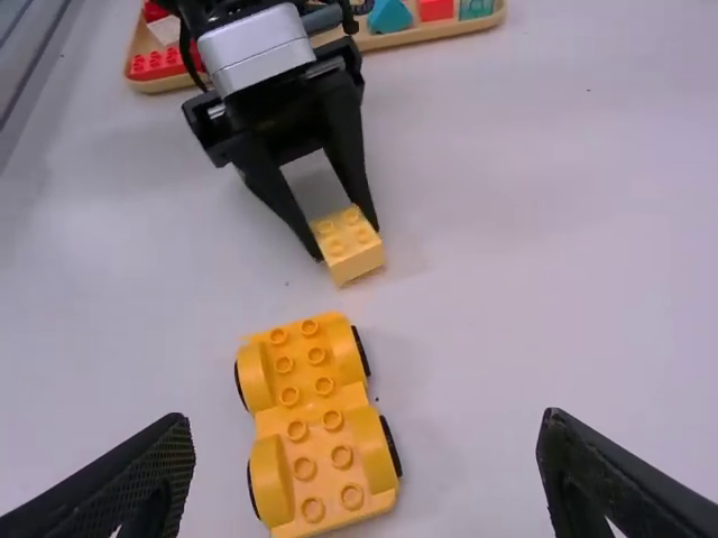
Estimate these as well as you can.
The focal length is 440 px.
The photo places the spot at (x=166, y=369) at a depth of 24 cm.
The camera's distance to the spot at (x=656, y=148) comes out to 30 cm.
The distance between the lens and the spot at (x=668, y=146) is 30 cm.
